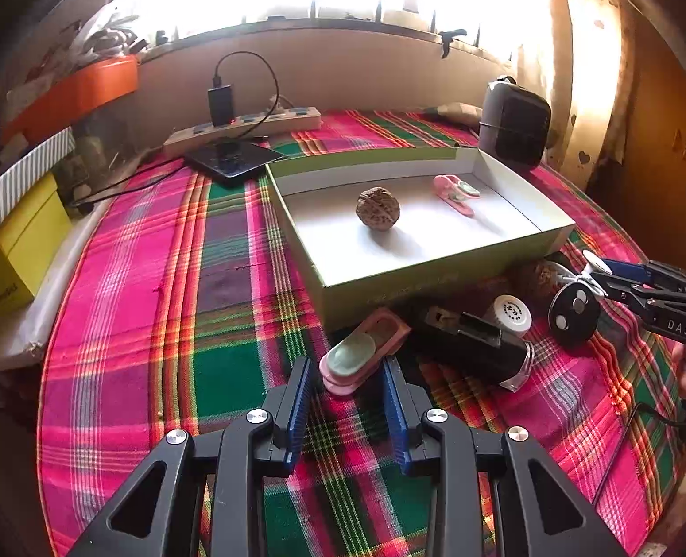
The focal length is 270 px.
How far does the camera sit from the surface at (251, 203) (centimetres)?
Approx. 22.8 centimetres
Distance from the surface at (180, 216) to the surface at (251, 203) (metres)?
Approx. 0.071 metres
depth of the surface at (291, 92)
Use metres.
Approx. 0.465 metres
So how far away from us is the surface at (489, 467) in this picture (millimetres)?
Approx. 58 millimetres
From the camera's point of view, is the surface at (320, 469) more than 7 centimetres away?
Yes
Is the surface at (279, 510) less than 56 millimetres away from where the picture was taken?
No
